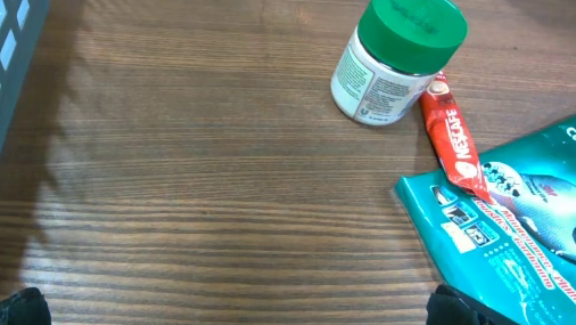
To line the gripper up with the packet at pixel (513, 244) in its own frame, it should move 0.178 meters to the right and 0.072 meters down.
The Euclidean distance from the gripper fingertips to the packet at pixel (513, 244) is 0.229 meters.
